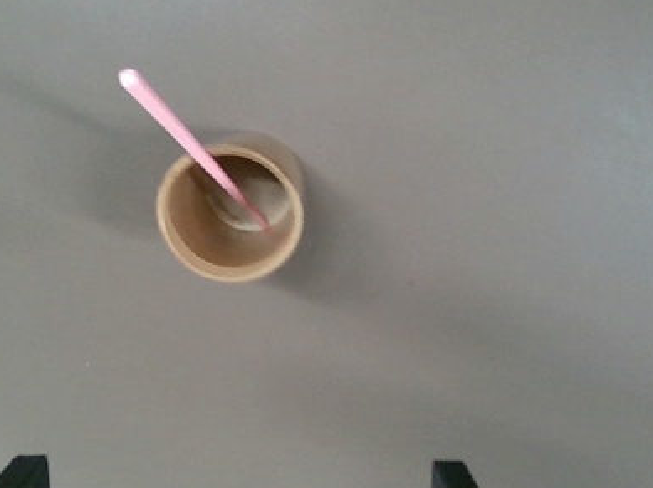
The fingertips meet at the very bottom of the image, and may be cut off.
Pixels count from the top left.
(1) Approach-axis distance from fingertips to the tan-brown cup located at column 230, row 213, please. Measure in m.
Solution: Close to 0.323 meters.
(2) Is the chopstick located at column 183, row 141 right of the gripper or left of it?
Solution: The chopstick located at column 183, row 141? left.
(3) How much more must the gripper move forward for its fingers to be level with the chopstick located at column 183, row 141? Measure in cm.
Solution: Something like 20.5 centimeters.
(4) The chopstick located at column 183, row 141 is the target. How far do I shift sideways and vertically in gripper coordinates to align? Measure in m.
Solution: Move the gripper 0.045 meters left and 0.090 meters up.
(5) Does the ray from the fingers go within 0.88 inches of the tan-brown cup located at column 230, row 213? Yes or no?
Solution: No
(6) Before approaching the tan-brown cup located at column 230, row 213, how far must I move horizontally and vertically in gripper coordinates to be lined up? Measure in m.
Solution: Shift 0.030 meters left and 0.041 meters up.
